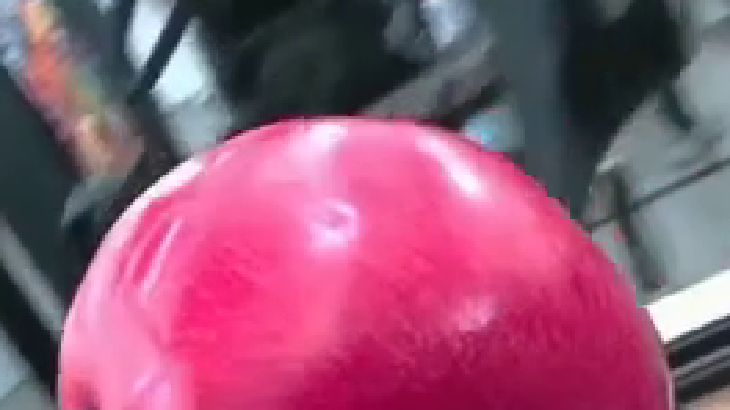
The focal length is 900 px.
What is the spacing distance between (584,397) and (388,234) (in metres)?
0.026

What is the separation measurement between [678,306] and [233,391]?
35.92 inches

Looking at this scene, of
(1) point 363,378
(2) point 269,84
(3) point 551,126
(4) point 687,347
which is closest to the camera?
(1) point 363,378

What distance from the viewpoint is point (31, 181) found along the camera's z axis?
3.639m

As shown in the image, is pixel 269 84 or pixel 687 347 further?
pixel 687 347

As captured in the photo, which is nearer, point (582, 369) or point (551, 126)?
point (582, 369)

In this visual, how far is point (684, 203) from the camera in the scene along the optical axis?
3.148 metres

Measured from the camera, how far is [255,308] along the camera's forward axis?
9.1 cm

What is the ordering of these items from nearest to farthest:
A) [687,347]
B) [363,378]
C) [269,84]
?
[363,378], [269,84], [687,347]

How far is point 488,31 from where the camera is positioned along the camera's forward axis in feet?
0.789

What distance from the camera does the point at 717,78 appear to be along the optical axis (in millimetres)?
3976

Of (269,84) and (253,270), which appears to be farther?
(269,84)

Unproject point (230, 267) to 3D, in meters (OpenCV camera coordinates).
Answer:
(-0.014, 0.007, 0.094)

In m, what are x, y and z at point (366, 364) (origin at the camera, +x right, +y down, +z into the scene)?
(0.000, 0.016, 0.088)

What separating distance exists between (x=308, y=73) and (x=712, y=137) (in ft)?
11.307

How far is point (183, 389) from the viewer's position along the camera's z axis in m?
0.090

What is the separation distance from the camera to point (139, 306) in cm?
9.7

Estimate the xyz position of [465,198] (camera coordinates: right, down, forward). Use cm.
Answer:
(1.1, -0.1, 10.0)

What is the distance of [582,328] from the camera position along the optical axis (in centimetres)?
9.6

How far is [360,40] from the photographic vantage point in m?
0.271

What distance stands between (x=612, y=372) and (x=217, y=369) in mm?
41

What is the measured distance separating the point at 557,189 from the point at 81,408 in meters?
0.133
